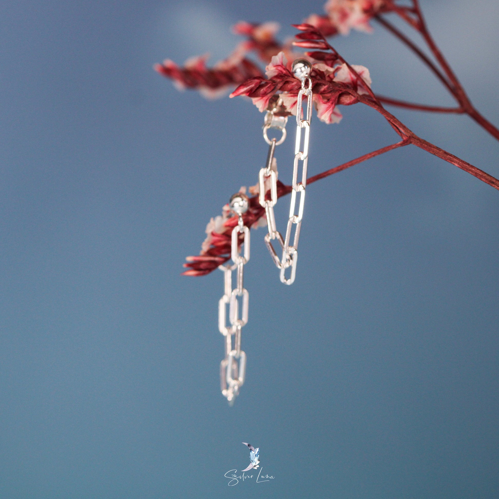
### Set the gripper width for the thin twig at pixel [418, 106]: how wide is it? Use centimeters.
0.1

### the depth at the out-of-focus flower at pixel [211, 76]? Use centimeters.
13.6

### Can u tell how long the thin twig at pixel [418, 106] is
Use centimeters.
1.4

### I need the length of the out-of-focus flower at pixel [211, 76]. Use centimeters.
2.0

